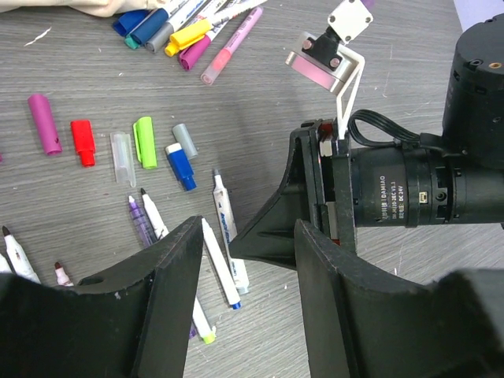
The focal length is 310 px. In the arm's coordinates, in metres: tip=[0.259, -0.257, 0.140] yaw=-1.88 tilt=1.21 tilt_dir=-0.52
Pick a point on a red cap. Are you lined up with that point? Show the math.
Red cap: at (81, 127)
Spot straight below the gripper: (177, 245)
Error right in the picture ≈ -0.081 m
Error up in the picture ≈ 0.080 m
Picture right, in the arm's axes = (cos(yaw), sin(yaw)) = (cos(-1.88), sin(-1.88)) = (-0.304, -0.953)
Picture up, in the arm's axes = (-sin(yaw), cos(yaw)) = (0.953, -0.304)
Move = error right × picture right + error up × picture up = -0.081 × (-0.304, -0.953) + 0.080 × (0.953, -0.304) = (0.101, 0.053) m
New position = tip + move = (0.259, -0.257) + (0.101, 0.053) = (0.360, -0.204) m
Distance to move = √(0.101² + 0.053²) = 0.114 m
Lined up (within 0.02 m)? 0.114 ≥ 0.02, so no
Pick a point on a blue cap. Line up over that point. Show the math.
Blue cap: at (177, 157)
Spot straight below the gripper: (177, 245)
Error right in the picture ≈ -0.009 m
Error up in the picture ≈ 0.071 m
Picture right, in the arm's axes = (cos(yaw), sin(yaw)) = (cos(-1.88), sin(-1.88)) = (-0.304, -0.953)
Picture up, in the arm's axes = (-sin(yaw), cos(yaw)) = (0.953, -0.304)
Move = error right × picture right + error up × picture up = -0.009 × (-0.304, -0.953) + 0.071 × (0.953, -0.304) = (0.070, -0.013) m
New position = tip + move = (0.259, -0.257) + (0.070, -0.013) = (0.329, -0.270) m
Distance to move = √(0.070² + (-0.013)²) = 0.071 m
Lined up before the move (within 0.02 m)? 0.071 ≥ 0.02, so no
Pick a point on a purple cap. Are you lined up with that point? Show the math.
Purple cap: at (39, 104)
Spot straight below the gripper: (177, 245)
Error right in the picture ≈ -0.110 m
Error up in the picture ≈ 0.091 m
Picture right, in the arm's axes = (cos(yaw), sin(yaw)) = (cos(-1.88), sin(-1.88)) = (-0.304, -0.953)
Picture up, in the arm's axes = (-sin(yaw), cos(yaw)) = (0.953, -0.304)
Move = error right × picture right + error up × picture up = -0.110 × (-0.304, -0.953) + 0.091 × (0.953, -0.304) = (0.120, 0.077) m
New position = tip + move = (0.259, -0.257) + (0.120, 0.077) = (0.379, -0.180) m
Distance to move = √(0.120² + 0.077²) = 0.143 m
Lined up (within 0.02 m)? 0.143 ≥ 0.02, so no
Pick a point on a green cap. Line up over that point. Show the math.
Green cap: at (142, 127)
Spot straight below the gripper: (177, 245)
Error right in the picture ≈ -0.038 m
Error up in the picture ≈ 0.091 m
Picture right, in the arm's axes = (cos(yaw), sin(yaw)) = (cos(-1.88), sin(-1.88)) = (-0.304, -0.953)
Picture up, in the arm's axes = (-sin(yaw), cos(yaw)) = (0.953, -0.304)
Move = error right × picture right + error up × picture up = -0.038 × (-0.304, -0.953) + 0.091 × (0.953, -0.304) = (0.098, 0.009) m
New position = tip + move = (0.259, -0.257) + (0.098, 0.009) = (0.357, -0.248) m
Distance to move = √(0.098² + 0.009²) = 0.098 m
Lined up before the move (within 0.02 m)? 0.098 ≥ 0.02, so no
